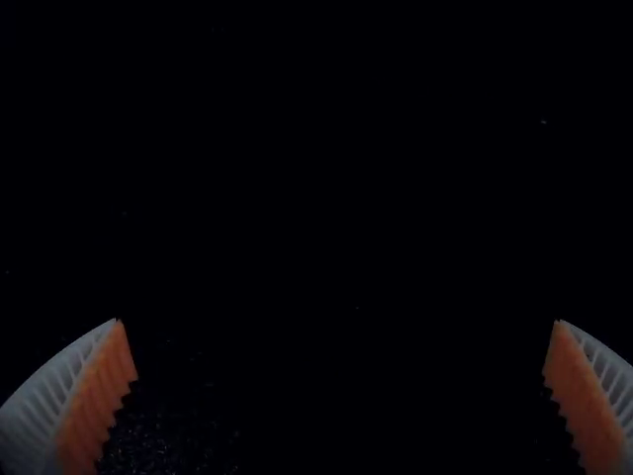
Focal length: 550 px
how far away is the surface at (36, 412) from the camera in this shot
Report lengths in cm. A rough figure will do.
6 centimeters.
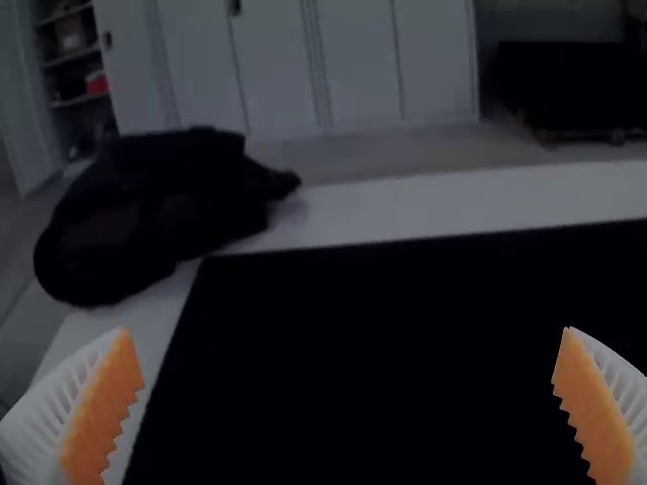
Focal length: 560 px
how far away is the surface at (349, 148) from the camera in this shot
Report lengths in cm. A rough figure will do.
333 centimeters.
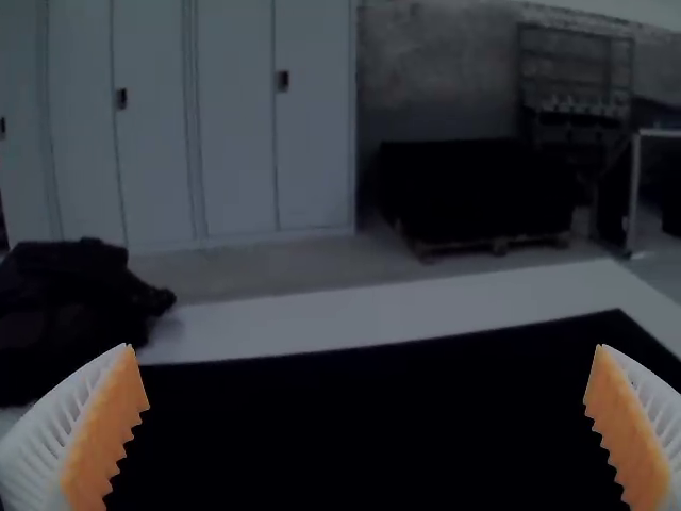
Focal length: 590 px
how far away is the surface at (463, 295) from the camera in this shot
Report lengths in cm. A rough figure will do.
119 centimeters.
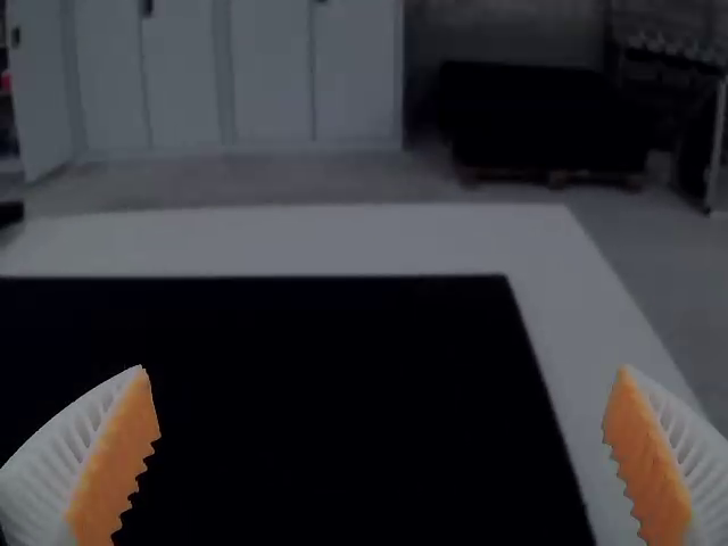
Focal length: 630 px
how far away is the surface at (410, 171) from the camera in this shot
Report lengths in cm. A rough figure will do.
330 centimeters.
